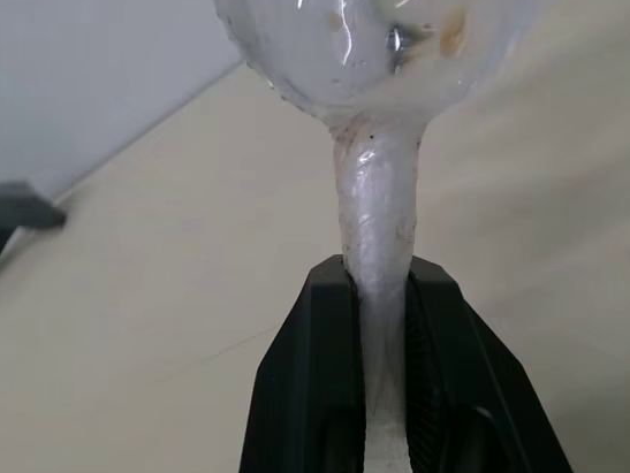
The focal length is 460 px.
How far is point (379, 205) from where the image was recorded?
0.245ft

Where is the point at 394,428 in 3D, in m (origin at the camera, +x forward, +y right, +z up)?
(0.078, 0.014, -0.033)

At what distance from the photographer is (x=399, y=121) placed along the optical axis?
3.00 inches

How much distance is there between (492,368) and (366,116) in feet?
0.14

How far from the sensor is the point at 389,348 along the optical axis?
0.08 meters

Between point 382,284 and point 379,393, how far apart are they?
0.72 inches

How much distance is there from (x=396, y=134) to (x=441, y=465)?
0.165ft

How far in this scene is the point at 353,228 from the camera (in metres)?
0.08

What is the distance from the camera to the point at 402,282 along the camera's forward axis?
0.254 ft

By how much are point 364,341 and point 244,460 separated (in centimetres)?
2.8

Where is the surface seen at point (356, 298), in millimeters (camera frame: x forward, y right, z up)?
(76, 7, -10)

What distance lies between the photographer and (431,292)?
2.91 inches

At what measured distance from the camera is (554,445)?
0.06 metres

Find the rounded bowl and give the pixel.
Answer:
[376, 18]

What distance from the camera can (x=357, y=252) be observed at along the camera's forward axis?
0.251 ft
